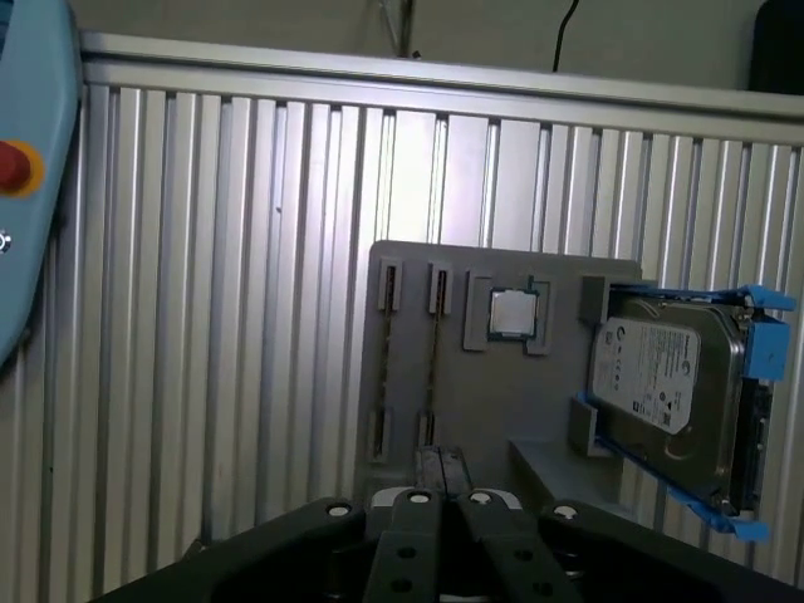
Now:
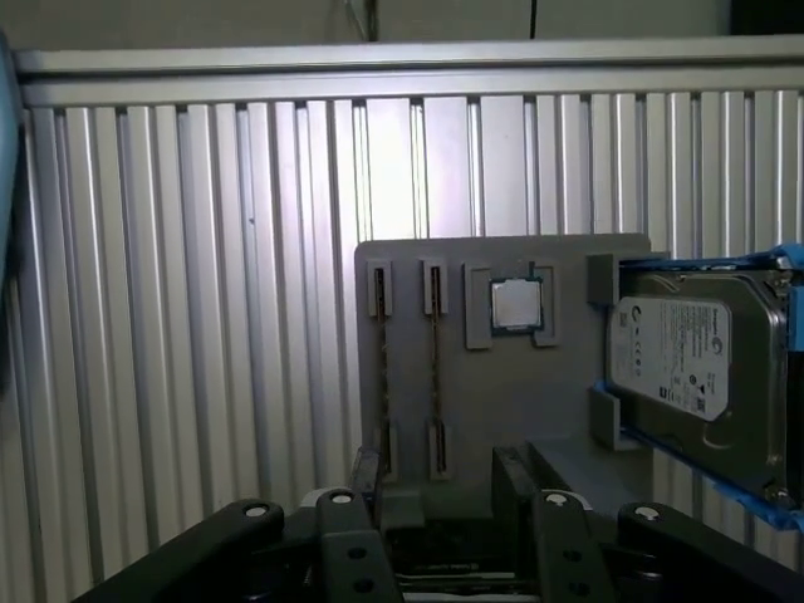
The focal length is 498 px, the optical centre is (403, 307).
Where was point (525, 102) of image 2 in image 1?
[542, 129]
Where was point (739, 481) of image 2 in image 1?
[691, 489]
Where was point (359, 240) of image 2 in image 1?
[376, 238]
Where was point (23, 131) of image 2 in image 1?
[80, 104]
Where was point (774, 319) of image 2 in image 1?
[735, 349]
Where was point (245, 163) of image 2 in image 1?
[279, 156]
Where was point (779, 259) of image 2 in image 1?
[746, 297]
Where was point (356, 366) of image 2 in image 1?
[359, 353]
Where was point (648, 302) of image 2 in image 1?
[632, 324]
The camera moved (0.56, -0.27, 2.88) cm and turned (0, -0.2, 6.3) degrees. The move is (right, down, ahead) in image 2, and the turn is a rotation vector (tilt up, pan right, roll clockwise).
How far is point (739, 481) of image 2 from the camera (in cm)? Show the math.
Match in image 1: (691, 489)
Lens distortion: small
Corrected for the turn = (691, 489) rotated by (0, 0.2, -6.3) degrees = (712, 457)
Shift in x = 712 - 739 = -27 px
Pixels from centre = 712 - 403 = 309 px
Depth = (focal length * move right - pixels from centre * move ahead) / shift = (498 * 0.56 - 309 * 2.88) / (-27) = (278.88 - 889.92) / (-27) = -611.04 / (-27) = 22.6 cm
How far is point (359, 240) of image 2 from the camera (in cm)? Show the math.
Match in image 1: (376, 238)
Lens distortion: small
Corrected for the turn = (376, 238) rotated by (0, 0.2, -6.3) degrees = (370, 241)
Shift in x = 370 - 359 = 11 px
Pixels from centre = 370 - 403 = -33 px
Depth = (focal length * move right - pixels from centre * move ahead) / shift = (498 * 0.56 - (-33) * 2.88) / 11 = (278.88 - (-95.04)) / 11 = 373.92 / 11 = 34.0 cm
